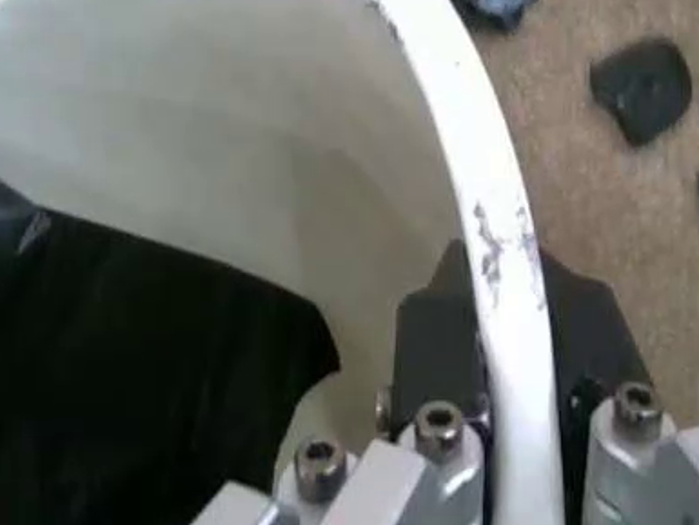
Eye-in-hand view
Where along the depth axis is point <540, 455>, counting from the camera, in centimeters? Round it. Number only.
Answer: 10
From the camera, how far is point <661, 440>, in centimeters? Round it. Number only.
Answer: 8
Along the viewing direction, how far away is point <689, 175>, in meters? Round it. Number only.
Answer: 0.38
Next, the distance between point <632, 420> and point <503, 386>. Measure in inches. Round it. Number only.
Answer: 1
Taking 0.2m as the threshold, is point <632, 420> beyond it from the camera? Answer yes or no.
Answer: No.
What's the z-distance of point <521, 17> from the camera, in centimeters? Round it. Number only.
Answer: 48
